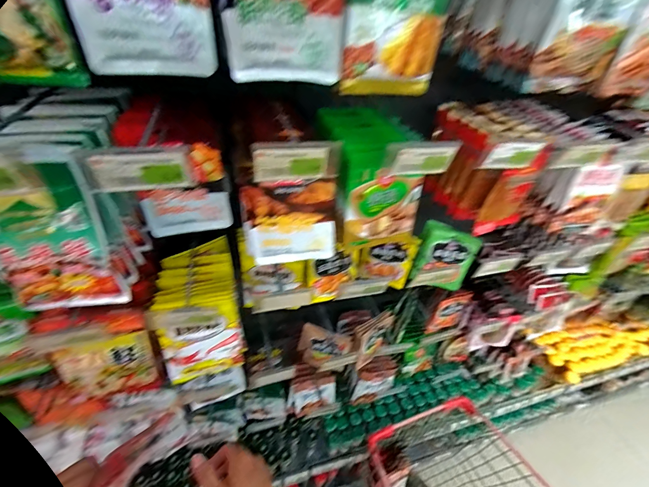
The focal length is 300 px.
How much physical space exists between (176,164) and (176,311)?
9.36 inches

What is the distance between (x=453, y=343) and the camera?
3.713 feet

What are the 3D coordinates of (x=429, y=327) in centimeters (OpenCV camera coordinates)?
(32.8, 26.2, 93.4)

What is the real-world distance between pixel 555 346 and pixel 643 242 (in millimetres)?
876

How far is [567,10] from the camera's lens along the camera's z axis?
39.3 centimetres

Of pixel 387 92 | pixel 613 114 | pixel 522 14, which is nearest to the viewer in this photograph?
pixel 387 92

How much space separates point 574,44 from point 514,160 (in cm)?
17.2

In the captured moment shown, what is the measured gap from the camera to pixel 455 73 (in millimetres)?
827

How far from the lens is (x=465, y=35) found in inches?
20.14

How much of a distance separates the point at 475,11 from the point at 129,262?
2.266 ft

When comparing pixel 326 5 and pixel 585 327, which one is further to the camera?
pixel 585 327

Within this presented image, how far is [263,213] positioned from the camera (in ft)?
1.428

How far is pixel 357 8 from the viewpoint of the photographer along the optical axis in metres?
0.306

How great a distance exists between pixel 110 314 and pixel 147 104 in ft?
1.084

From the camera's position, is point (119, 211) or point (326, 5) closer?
point (326, 5)

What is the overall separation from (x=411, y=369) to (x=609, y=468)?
5.351 feet

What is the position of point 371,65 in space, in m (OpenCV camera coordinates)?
(0.055, -0.208, 0.348)

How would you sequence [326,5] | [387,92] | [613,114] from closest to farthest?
[326,5] < [387,92] < [613,114]

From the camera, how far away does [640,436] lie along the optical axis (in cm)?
177.0

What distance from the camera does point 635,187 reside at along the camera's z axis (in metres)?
0.625

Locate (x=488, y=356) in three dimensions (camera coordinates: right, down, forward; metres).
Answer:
(0.659, 0.456, 1.199)

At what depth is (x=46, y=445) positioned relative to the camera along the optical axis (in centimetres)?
75.1

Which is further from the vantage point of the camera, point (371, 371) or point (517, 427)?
point (517, 427)
